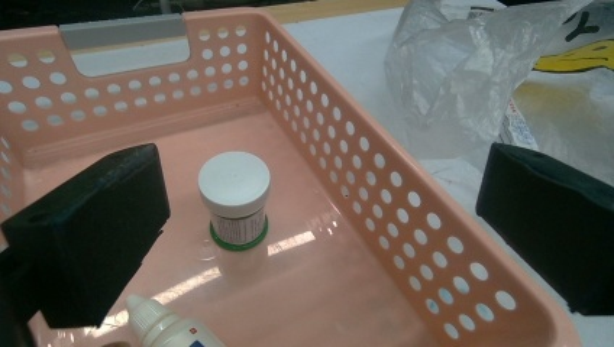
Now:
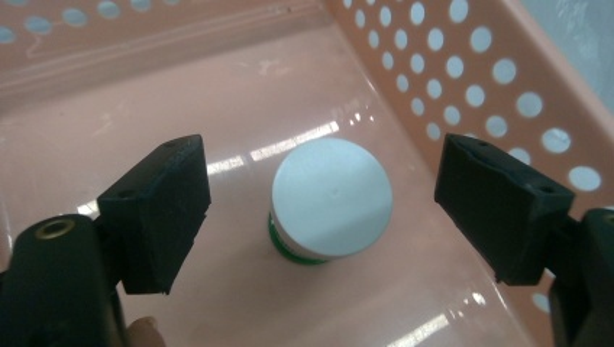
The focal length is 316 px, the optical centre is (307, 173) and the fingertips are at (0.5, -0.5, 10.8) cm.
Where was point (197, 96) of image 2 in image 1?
[171, 153]
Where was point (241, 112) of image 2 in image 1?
[199, 161]
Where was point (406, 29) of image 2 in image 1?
[297, 104]
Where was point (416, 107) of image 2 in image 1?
[312, 150]
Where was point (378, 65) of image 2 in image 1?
[291, 130]
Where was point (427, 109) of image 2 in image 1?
[317, 149]
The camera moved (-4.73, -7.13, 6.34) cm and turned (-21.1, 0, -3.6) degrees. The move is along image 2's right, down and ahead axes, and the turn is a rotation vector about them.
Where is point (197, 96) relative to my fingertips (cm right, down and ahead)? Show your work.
Match in image 1: (171, 153)
Lens distortion: small
Without the rotation = (171, 153) rotated by (21.1, 0, 3.6) degrees = (162, 18)
Shift in y = 18 - 96 = -78 px
Pixels from centre = 18 - 173 = -155 px
Depth = (focal length · move down - pixels from centre · move ahead) / shift = (316 · (-7.13) - (-155) · 6.34) / (-78) = (-2253.08 - (-982.7)) / (-78) = -1270.38 / (-78) = 16.3 cm
Right of the camera = (x - centre x) · depth / focal length = (197 - 307) · 16.3 / 316 = -5.7 cm
Down from the camera = (y - centre y) · depth / focal length = (96 - 173) · 16.3 / 316 = -4.0 cm
Offset = (right, down, depth) - fingertips = (-5.7, -4.0, 16.3) - (0.5, -0.5, 10.8) = (-6.2, -3.5, 5.5) cm
If I closed now, would that point be between the fingertips? no
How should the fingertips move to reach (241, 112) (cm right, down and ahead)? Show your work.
Match in image 1: (199, 161)
Lens distortion: small
Without the rotation = (199, 161) rotated by (21.1, 0, 3.6) degrees = (194, 29)
Shift in y = 29 - 112 = -83 px
Pixels from centre = 29 - 173 = -144 px
Depth = (focal length · move down - pixels from centre · move ahead) / shift = (316 · (-7.13) - (-144) · 6.34) / (-83) = (-2253.08 - (-912.96)) / (-83) = -1340.12 / (-83) = 16.1 cm
Right of the camera = (x - centre x) · depth / focal length = (241 - 307) · 16.1 / 316 = -3.4 cm
Down from the camera = (y - centre y) · depth / focal length = (112 - 173) · 16.1 / 316 = -3.1 cm
Offset = (right, down, depth) - fingertips = (-3.4, -3.1, 16.1) - (0.5, -0.5, 10.8) = (-3.9, -2.6, 5.3) cm
If I closed now, would that point be between the fingertips? no
